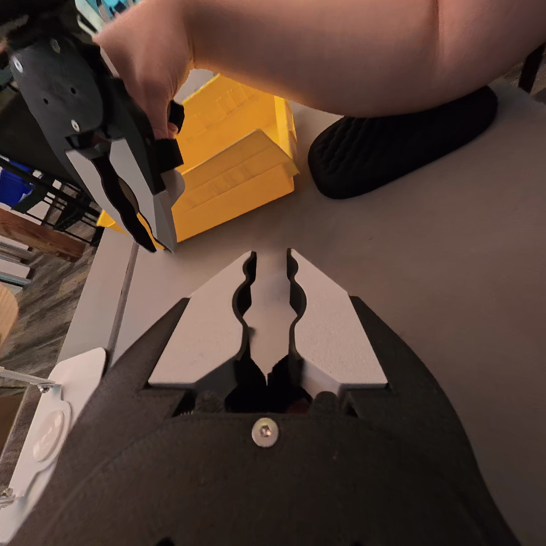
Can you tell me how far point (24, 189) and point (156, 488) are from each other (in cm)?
250.5

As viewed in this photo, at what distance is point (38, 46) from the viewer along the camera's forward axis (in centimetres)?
13.7

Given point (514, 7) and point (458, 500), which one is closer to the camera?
point (458, 500)

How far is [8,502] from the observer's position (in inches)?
11.62

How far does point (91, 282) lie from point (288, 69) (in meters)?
0.55

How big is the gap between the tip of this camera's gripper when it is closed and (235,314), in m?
0.07

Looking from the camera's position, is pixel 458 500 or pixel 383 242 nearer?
pixel 458 500

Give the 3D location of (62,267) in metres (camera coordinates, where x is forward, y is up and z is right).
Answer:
(2.723, 0.066, -2.500)

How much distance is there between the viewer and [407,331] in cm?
18.4

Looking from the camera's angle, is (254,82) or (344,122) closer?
(254,82)

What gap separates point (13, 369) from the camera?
7.312 feet

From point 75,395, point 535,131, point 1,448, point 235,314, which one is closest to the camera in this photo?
point 235,314

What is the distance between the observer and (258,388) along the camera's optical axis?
0.22 metres

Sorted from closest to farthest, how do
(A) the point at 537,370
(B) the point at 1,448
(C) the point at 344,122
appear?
1. (A) the point at 537,370
2. (C) the point at 344,122
3. (B) the point at 1,448

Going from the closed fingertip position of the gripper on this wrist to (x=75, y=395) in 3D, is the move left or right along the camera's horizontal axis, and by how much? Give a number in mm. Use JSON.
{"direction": "left", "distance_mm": 304}

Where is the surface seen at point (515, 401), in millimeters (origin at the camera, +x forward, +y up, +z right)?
(141, -79, 149)

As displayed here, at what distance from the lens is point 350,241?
0.796 ft

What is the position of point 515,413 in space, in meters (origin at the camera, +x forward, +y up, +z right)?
(0.139, -0.085, 0.147)

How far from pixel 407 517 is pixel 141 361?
72mm

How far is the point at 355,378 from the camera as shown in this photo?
0.07m

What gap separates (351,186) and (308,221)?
6.1 centimetres

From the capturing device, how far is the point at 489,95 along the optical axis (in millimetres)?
217

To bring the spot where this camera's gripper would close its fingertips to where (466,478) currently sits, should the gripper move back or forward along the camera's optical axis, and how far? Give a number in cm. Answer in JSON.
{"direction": "back", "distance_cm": 10.6}

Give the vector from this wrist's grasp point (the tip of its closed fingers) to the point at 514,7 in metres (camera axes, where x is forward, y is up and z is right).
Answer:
(0.012, 0.177, 0.174)

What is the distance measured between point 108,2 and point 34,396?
6.50 metres

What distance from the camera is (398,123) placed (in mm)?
251

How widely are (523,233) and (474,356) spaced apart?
103 mm
